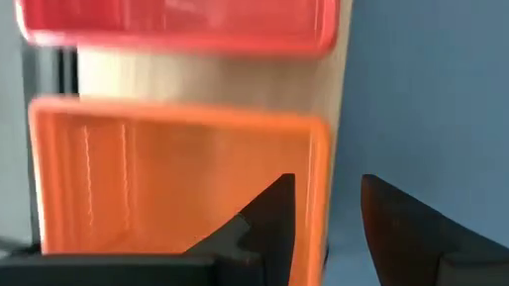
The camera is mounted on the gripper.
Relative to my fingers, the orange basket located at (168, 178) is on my left.
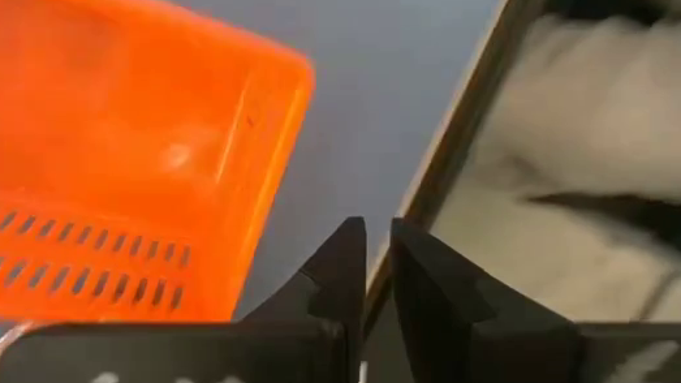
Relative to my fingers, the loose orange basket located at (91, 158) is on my left.
